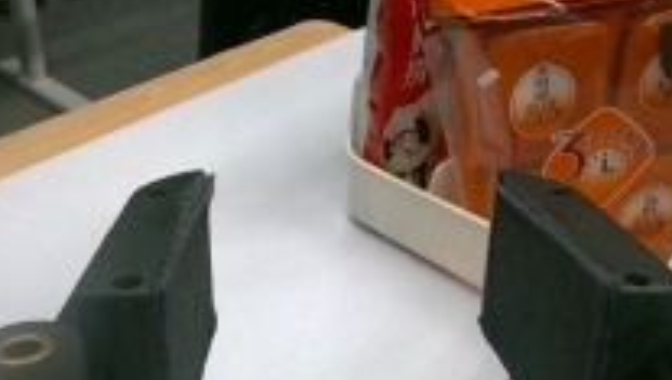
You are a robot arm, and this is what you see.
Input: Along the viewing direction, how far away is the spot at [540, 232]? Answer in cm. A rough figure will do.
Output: About 9 centimeters.
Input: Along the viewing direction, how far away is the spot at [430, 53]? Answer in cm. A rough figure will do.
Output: About 36 centimeters.
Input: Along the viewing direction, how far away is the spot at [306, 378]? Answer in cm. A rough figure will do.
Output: About 33 centimeters.
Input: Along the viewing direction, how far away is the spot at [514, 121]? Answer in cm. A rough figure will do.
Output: About 35 centimeters.
